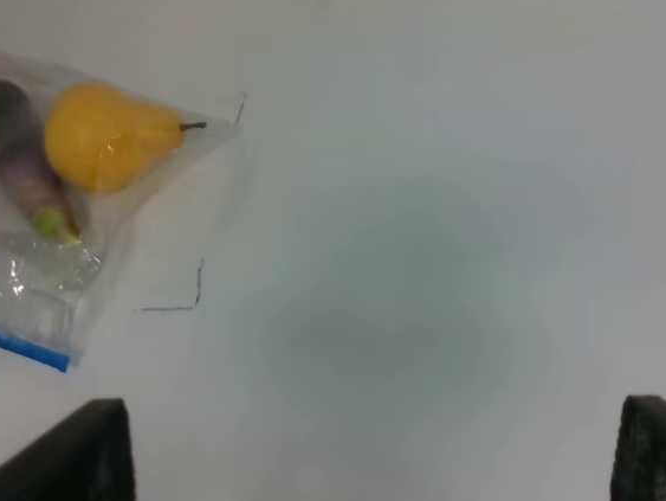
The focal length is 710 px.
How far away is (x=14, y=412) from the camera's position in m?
0.435

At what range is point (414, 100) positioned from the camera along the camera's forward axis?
58.5 cm

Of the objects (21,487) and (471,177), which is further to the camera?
(471,177)

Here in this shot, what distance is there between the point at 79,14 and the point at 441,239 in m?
0.419

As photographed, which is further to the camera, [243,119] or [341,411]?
[243,119]

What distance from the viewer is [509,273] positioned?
46.7 cm

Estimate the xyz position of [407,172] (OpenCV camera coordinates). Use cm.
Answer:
(5.6, -5.9, 53.5)

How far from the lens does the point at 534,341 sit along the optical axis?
1.416ft

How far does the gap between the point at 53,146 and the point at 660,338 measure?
1.384ft

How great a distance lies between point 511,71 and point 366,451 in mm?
354

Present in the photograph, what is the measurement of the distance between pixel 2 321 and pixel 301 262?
0.657ft

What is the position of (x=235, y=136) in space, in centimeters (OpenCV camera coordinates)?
(-7.8, -9.1, 57.5)

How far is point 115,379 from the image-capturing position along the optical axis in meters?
0.443

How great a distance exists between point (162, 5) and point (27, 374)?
38.2 centimetres

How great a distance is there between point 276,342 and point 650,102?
350mm

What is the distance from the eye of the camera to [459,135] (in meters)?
0.554

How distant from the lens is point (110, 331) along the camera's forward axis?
1.536 ft

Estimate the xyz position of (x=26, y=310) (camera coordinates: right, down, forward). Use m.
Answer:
(-0.205, 0.041, 0.485)

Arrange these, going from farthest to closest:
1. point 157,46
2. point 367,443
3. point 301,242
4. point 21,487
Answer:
point 157,46 > point 301,242 > point 367,443 > point 21,487

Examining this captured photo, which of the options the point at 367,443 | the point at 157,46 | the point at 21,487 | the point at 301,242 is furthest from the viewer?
the point at 157,46

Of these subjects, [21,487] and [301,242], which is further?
[301,242]

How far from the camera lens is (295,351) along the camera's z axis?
444mm

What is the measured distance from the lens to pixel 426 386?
0.419m
